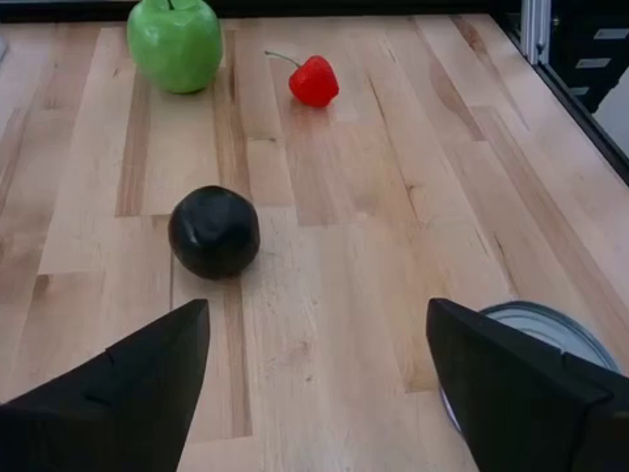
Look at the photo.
- the dark round fruit est. width: 5.5cm
